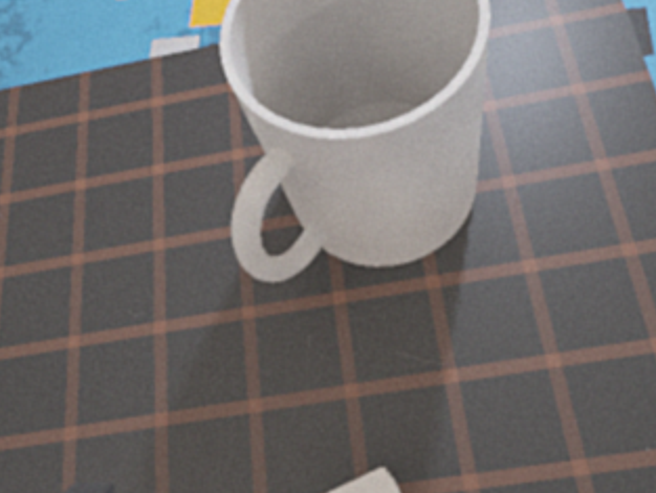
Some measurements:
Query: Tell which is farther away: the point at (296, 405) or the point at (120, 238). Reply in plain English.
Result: It would be the point at (120, 238).
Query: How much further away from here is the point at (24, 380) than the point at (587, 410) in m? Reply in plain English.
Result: 0.049 meters behind.
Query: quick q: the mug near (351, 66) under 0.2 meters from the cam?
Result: no
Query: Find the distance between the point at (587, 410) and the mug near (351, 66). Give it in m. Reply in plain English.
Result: I'd say 0.182 meters.
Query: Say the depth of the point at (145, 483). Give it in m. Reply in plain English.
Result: Roughly 0.278 meters.
